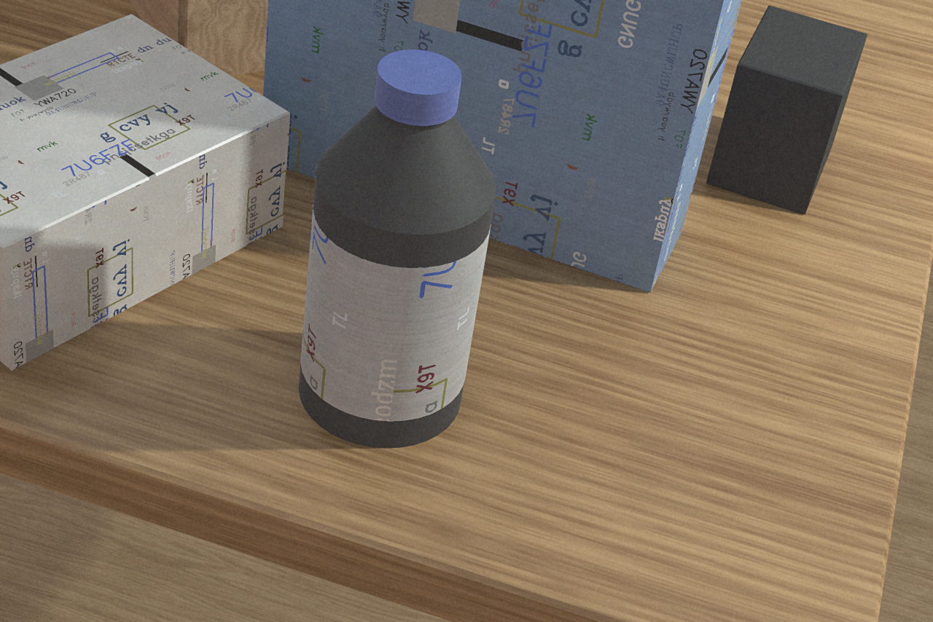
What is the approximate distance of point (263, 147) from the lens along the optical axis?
71.6 centimetres

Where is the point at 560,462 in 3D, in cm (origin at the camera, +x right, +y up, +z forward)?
(3.8, -6.1, 66.2)

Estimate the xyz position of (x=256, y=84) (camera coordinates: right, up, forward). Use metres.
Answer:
(-0.108, 0.117, 0.849)

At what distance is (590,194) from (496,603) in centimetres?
20.7

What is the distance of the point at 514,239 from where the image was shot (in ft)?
2.512

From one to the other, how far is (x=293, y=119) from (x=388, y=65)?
7.77 inches

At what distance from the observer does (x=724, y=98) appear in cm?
89.6

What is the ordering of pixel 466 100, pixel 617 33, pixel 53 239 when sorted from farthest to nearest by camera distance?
pixel 466 100, pixel 617 33, pixel 53 239

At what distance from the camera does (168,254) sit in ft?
2.306

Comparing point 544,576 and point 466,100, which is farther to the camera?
point 466,100

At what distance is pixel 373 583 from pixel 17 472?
151 mm

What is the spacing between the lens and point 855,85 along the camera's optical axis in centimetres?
92.5

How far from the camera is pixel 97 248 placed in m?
0.665

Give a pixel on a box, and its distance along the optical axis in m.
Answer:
(785, 108), 0.789 m

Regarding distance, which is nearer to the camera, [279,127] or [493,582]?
[493,582]

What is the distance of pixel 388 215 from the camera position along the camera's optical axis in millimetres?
587

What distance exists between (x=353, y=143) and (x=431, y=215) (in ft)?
0.130

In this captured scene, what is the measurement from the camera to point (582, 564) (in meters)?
0.621
